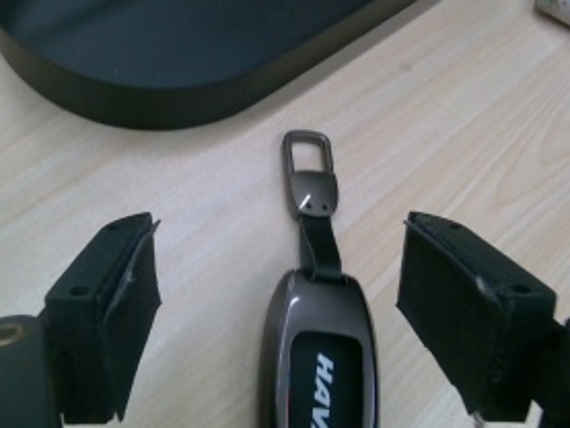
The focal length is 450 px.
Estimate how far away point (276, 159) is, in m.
0.195
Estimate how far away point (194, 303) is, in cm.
16.7
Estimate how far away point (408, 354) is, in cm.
17.2
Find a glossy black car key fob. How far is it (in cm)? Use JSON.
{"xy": [319, 344], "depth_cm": 15.1}
